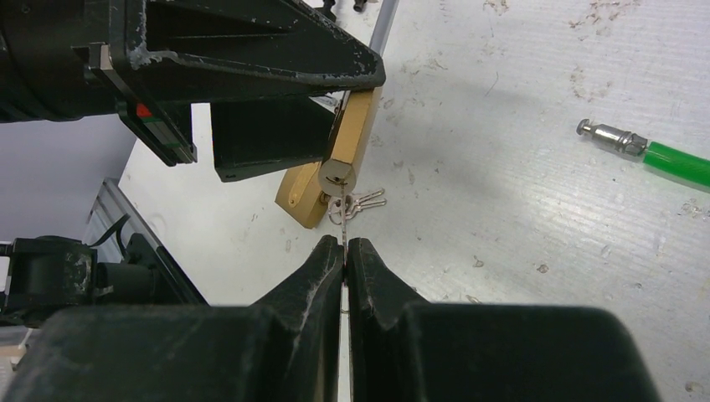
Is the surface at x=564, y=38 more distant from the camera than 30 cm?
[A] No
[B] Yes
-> A
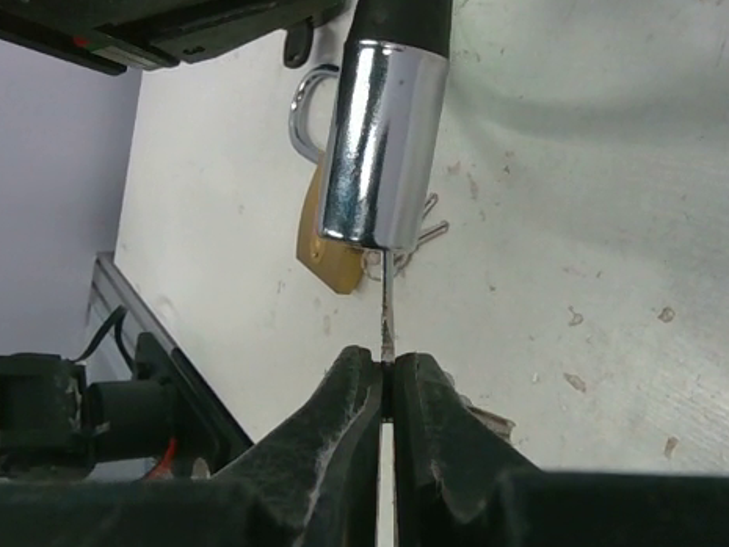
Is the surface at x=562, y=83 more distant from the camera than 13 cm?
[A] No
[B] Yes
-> B
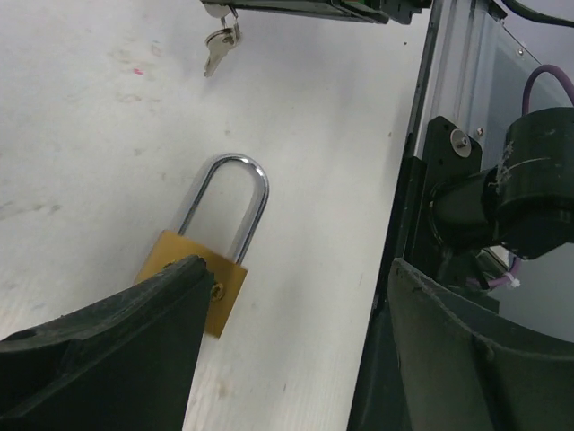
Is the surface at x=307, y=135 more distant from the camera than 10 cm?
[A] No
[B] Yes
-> B
